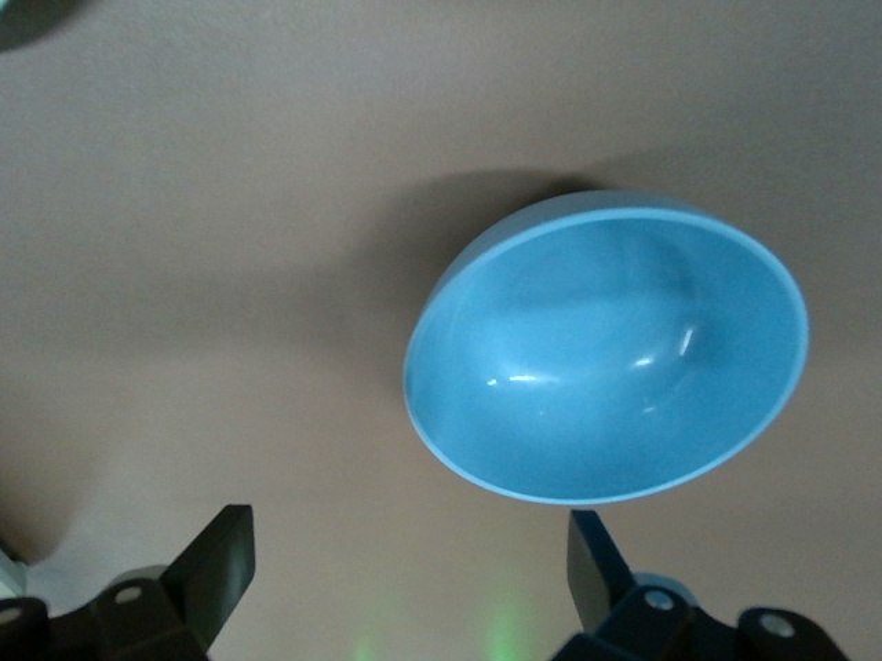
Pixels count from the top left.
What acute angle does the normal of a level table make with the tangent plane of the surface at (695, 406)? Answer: 28 deg
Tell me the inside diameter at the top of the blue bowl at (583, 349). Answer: 5.1 inches
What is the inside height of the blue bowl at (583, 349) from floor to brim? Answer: 1.7 inches
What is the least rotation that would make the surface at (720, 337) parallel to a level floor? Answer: 66 deg
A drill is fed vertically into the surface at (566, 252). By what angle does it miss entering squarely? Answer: 7 deg
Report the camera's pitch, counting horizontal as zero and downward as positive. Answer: 52 deg
